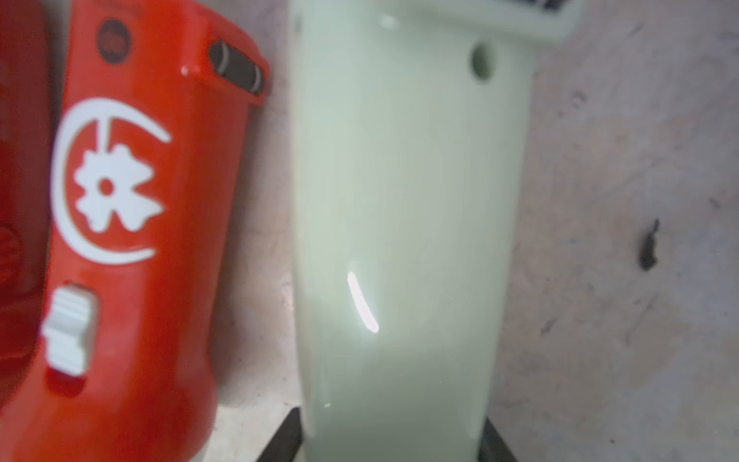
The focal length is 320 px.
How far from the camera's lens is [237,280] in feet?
0.33

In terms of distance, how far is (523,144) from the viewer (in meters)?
0.07

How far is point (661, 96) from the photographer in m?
0.07

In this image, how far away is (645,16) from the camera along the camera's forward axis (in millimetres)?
65

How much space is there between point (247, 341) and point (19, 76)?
0.09 m

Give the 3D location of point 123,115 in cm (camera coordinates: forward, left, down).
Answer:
(6.9, 5.0, -2.2)

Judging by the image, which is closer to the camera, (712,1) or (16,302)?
(712,1)

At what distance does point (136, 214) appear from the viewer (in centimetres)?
7.2

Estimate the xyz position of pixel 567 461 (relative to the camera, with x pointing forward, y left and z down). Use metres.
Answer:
(0.087, -0.056, 0.060)

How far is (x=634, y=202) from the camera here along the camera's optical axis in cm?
7.2

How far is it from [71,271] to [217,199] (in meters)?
0.03

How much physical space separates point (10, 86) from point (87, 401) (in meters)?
0.08

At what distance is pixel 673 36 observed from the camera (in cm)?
6.5

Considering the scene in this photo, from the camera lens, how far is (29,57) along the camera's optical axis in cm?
9.2

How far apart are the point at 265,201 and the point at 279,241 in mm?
11

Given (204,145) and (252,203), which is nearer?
(204,145)

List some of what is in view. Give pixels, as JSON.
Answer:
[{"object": "pale green flashlight", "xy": [406, 222]}]
